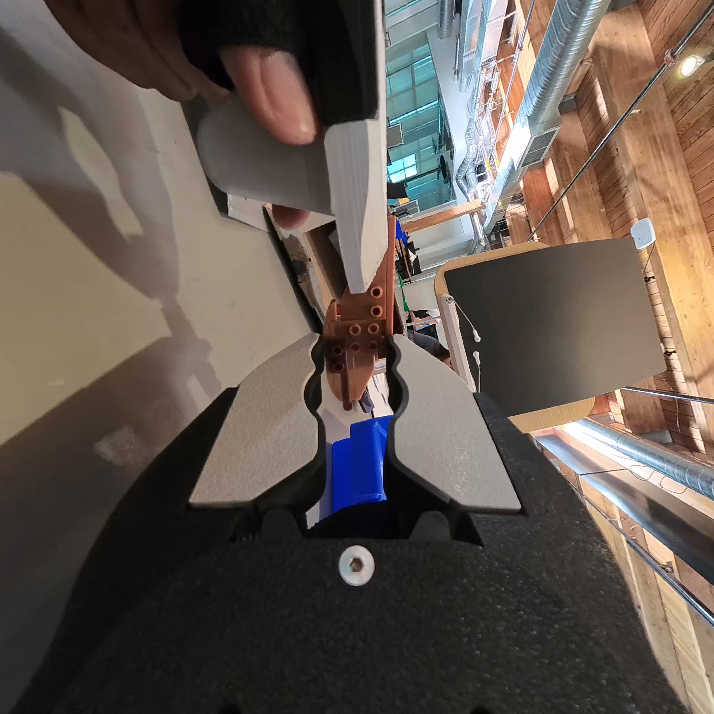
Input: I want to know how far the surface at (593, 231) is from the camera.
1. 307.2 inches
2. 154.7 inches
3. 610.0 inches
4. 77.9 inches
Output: 2
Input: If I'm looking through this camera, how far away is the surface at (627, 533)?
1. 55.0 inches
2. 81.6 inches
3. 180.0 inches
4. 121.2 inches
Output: 3
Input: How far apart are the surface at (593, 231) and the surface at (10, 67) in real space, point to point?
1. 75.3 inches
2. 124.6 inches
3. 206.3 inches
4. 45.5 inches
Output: 3
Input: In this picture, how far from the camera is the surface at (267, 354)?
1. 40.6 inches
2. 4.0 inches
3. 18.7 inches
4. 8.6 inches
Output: 4
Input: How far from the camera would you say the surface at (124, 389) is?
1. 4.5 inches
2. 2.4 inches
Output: 1
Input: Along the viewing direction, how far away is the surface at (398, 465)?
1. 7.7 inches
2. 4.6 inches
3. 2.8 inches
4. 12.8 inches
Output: 3
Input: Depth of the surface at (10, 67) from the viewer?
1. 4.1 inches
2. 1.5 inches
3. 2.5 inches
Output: 1
